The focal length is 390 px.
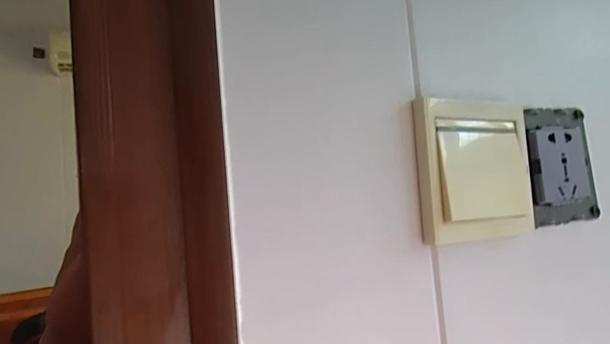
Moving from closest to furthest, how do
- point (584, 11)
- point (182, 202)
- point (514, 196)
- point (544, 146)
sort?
1. point (182, 202)
2. point (514, 196)
3. point (544, 146)
4. point (584, 11)

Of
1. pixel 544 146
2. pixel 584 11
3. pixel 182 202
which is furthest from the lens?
pixel 584 11

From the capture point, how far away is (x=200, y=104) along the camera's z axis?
19.2 cm

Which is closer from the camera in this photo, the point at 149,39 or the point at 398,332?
the point at 149,39

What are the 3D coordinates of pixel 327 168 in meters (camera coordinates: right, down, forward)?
(0.018, -0.003, 0.322)

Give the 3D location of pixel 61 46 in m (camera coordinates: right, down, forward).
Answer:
(-1.220, -0.630, 1.975)

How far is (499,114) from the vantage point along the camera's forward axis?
257 mm

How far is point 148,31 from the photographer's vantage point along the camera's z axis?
19.4 centimetres

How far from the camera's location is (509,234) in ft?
0.836

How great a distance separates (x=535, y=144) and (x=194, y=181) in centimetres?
23.1

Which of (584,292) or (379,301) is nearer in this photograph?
(379,301)

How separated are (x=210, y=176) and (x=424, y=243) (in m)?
0.131

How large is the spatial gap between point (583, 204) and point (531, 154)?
6.2 cm

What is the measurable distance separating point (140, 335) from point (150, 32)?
0.464 feet

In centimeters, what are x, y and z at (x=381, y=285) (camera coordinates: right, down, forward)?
(5.4, 7.9, 27.6)

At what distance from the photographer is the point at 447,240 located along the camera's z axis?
0.230m

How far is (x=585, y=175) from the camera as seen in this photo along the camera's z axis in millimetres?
287

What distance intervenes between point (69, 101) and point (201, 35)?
2.338 m

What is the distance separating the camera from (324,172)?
326 millimetres

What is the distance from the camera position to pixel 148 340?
0.565 feet

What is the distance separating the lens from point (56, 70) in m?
2.086

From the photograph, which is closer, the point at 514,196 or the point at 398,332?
the point at 514,196

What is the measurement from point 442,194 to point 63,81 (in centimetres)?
238.1
